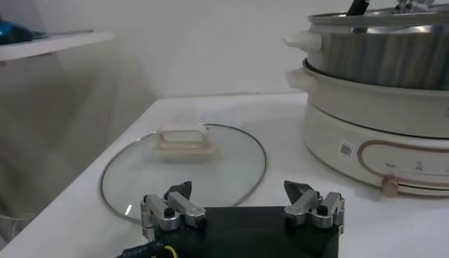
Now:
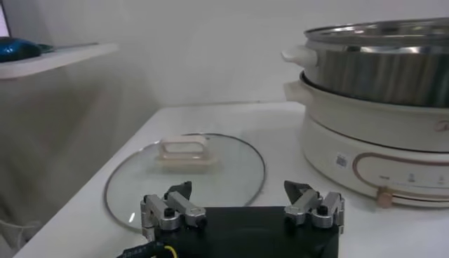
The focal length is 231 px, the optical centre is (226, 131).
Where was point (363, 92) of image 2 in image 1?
[370, 76]
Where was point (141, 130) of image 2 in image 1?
[138, 120]
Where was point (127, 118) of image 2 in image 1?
[124, 109]
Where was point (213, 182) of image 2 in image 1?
[213, 172]
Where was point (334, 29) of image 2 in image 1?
[339, 15]
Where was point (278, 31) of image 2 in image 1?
[279, 20]
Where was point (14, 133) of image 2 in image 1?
[8, 125]
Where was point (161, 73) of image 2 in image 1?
[158, 64]
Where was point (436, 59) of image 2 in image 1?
[447, 38]
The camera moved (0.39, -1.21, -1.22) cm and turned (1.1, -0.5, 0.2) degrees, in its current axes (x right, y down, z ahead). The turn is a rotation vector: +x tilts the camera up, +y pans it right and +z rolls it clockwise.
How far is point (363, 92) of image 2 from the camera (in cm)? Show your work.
Match in image 1: (370, 76)
Lens distortion: small
Without the rotation = (370, 76) rotated by (-1.1, 0.5, -0.2) degrees = (372, 80)
Disparity in y = 80 - 92 = -12 px
Pixels from centre = 80 - 131 = -51 px
Depth = (focal length * move down - pixels from centre * move ahead) / disparity = (231 * (-1.21) - (-51) * (-1.22)) / (-12) = (-279.51 - 62.22) / (-12) = -341.73 / (-12) = 28.5 cm
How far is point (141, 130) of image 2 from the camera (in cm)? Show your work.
Match in image 1: (138, 120)
Lens distortion: small
Without the rotation = (138, 120) rotated by (-1.1, 0.5, -0.2) degrees = (140, 125)
Disparity in y = 125 - 130 = -5 px, too small to triangulate
Depth: about 61.8 cm
